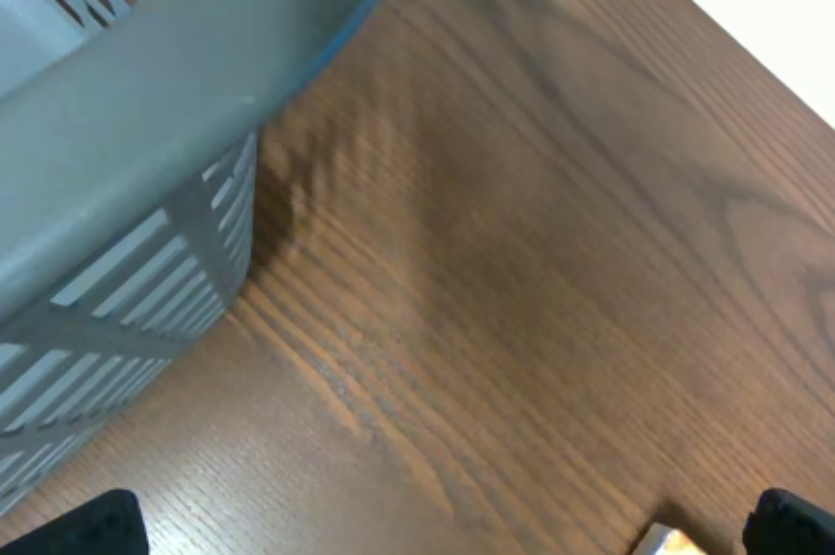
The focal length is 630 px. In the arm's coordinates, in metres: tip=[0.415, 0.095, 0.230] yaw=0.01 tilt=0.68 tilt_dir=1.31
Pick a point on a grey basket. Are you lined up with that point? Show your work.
Grey basket: at (35, 218)
Going straight down, the gripper lands at: (341, 457)
Error right in the picture ≈ -0.055 m
Error up in the picture ≈ 0.041 m
Picture right, in the arm's axes = (cos(yaw), sin(yaw)) = (cos(0.01), sin(0.01)) = (1.000, 0.010)
Picture up, in the arm's axes = (-sin(yaw), cos(yaw)) = (-0.010, 1.000)
Move = error right × picture right + error up × picture up = -0.055 × (1.000, 0.010) + 0.041 × (-0.010, 1.000) = (-0.055, 0.040) m
New position = tip + move = (0.415, 0.095) + (-0.055, 0.040) = (0.360, 0.135) m
Distance to move = √((-0.055)² + 0.040²) = 0.068 m
Lined up (within 0.02 m)? 0.068 ≥ 0.02, so no
